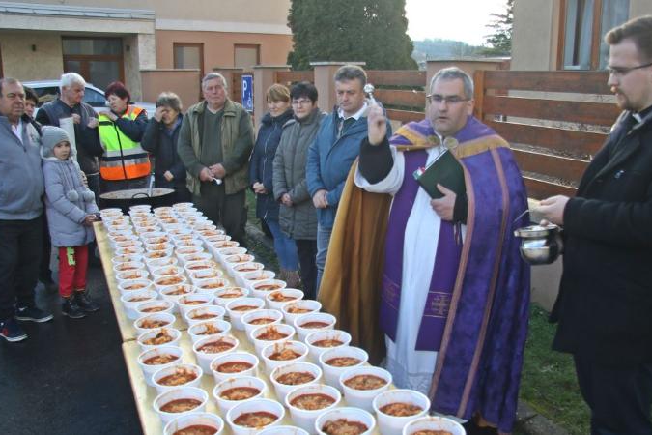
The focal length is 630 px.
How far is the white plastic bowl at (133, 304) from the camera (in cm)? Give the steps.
Endpoints: (125, 314), (152, 289)
Real size ≈ 20.1 cm
Size in pixels = sqrt((152 - 125)^2 + (314 - 289)^2) = 37 px
Depth = focal length * real size / size in pixels = 630 * 20.1 / 37 = 342.2 cm
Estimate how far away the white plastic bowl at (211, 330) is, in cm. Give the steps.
Endpoints: (187, 335), (230, 323)
Real size ≈ 20.3 cm
Size in pixels = sqrt((230 - 187)^2 + (335 - 323)^2) = 45 px
Depth = focal length * real size / size in pixels = 630 * 20.3 / 45 = 284.2 cm
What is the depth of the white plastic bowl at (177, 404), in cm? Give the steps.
Endpoints: (154, 411), (206, 391)
Real size ≈ 20.4 cm
Size in pixels = sqrt((206 - 154)^2 + (411 - 391)^2) = 56 px
Depth = focal length * real size / size in pixels = 630 * 20.4 / 56 = 229.5 cm
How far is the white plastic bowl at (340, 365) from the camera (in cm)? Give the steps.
Endpoints: (324, 381), (364, 350)
Real size ≈ 21.0 cm
Size in pixels = sqrt((364 - 324)^2 + (381 - 350)^2) = 51 px
Depth = focal length * real size / size in pixels = 630 * 21.0 / 51 = 259.4 cm
